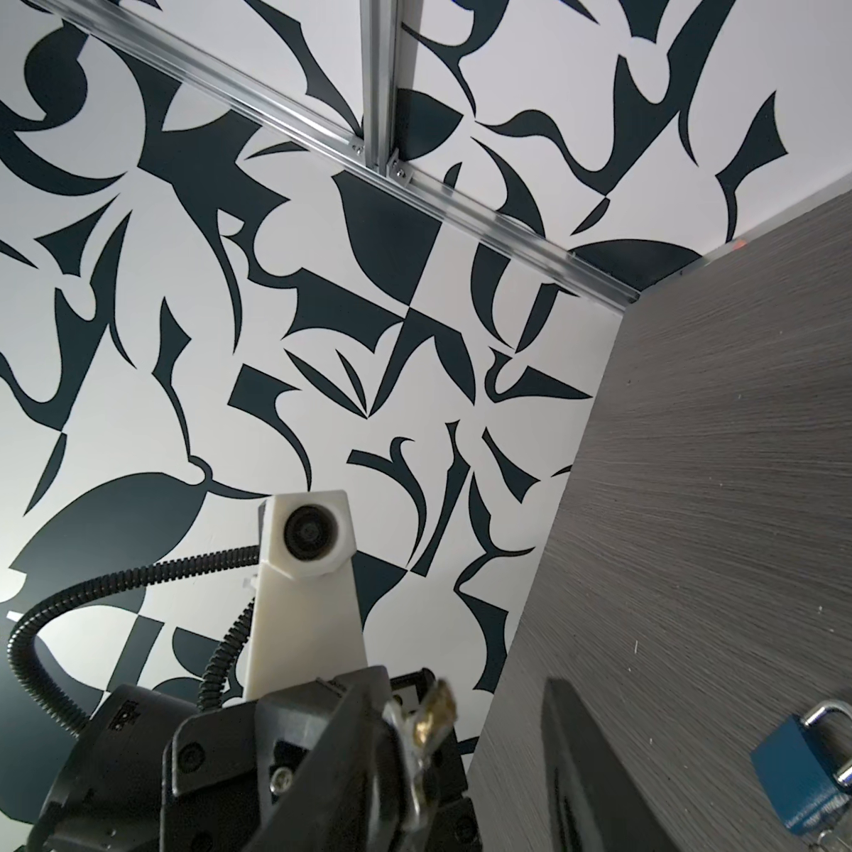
lateral correction for the key seen at (x=438, y=711):
3 mm left.
the key seen at (x=438, y=711) height off gripper centerline, wrist view:
5 mm down.
camera-to-key seen at (x=438, y=711) distance:
99 mm.
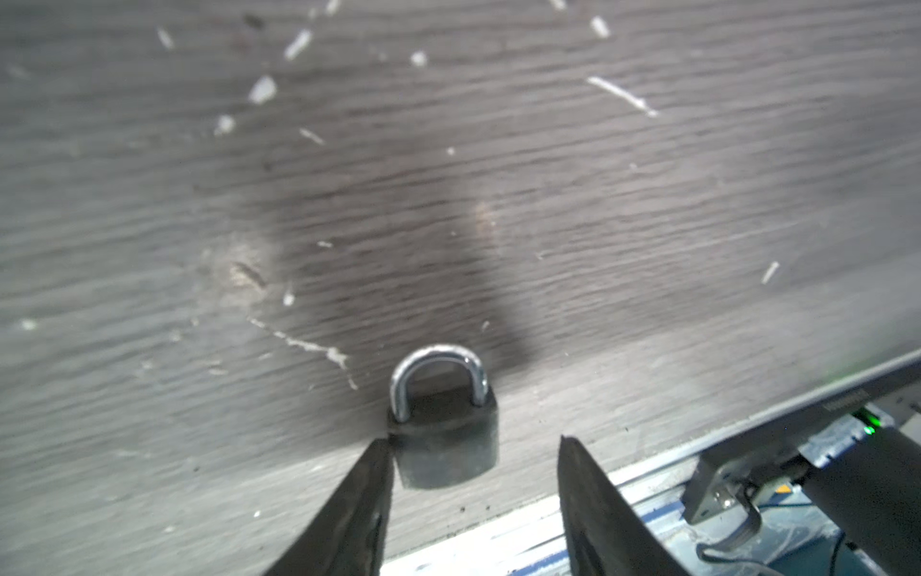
lateral correction for the small grey padlock seen at (x=445, y=448):
7 mm left.
the small grey padlock seen at (x=445, y=448) height off gripper centerline, wrist view:
4 mm up.
camera-to-small grey padlock seen at (x=445, y=448) distance:
93 mm.
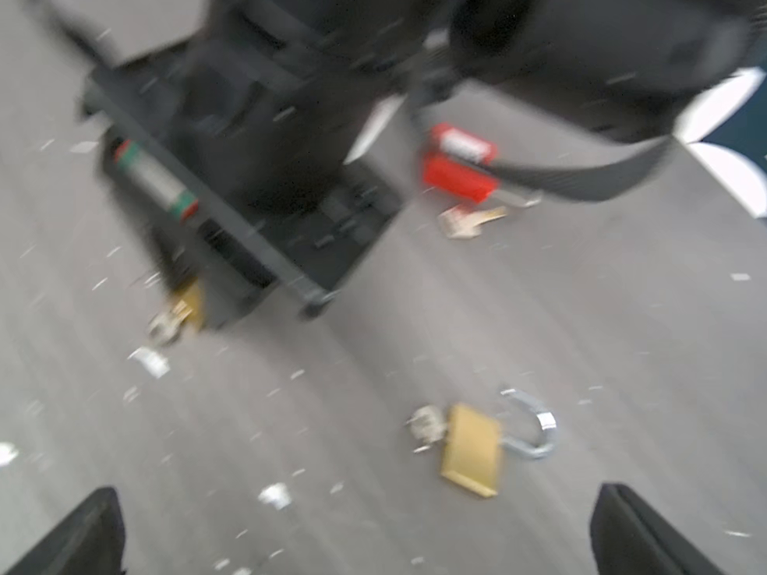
lateral correction for the small silver key seen at (x=427, y=425):
34 mm right.
camera-to-red padlock seen at (x=454, y=166) distance:
344 mm.
